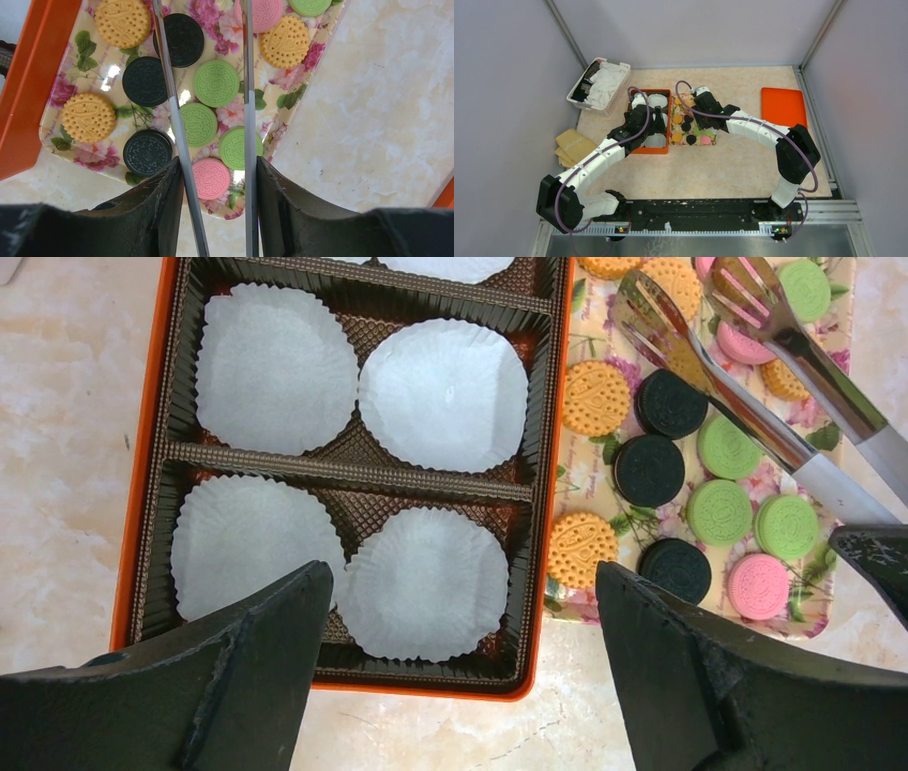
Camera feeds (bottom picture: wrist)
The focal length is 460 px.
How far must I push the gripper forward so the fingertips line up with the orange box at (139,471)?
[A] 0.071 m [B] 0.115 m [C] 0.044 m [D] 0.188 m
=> A
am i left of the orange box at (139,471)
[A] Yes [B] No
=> B
